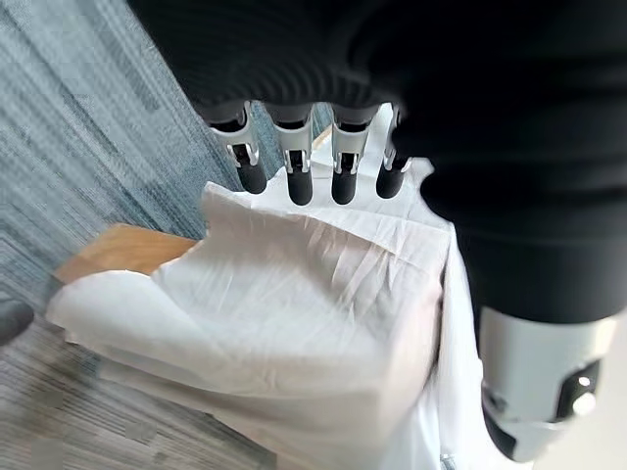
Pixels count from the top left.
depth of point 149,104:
0.608 m
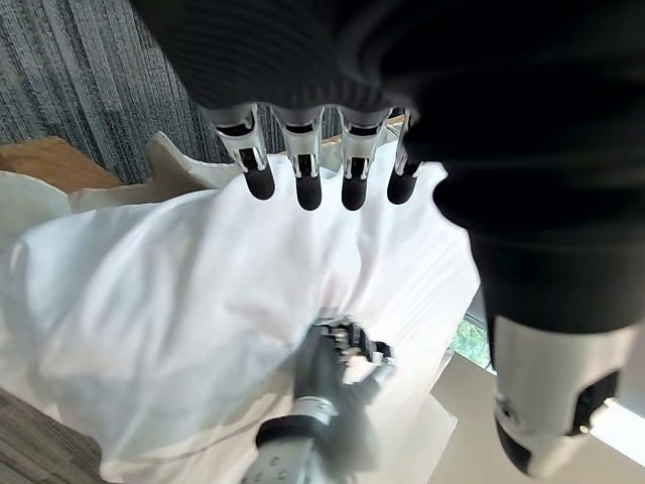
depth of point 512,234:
0.054 m
